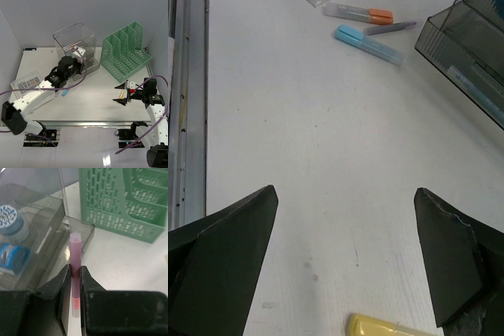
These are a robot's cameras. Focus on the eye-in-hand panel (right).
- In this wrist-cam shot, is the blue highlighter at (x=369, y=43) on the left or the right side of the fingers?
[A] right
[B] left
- A
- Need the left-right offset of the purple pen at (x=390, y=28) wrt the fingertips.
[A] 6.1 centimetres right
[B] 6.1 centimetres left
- A
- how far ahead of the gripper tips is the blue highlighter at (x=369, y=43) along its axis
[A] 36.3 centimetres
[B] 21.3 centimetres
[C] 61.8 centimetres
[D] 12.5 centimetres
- A
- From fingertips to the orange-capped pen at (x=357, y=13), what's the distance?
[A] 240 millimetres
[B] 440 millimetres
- B
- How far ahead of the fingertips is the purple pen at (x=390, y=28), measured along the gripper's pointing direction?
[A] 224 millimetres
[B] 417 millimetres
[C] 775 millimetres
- B
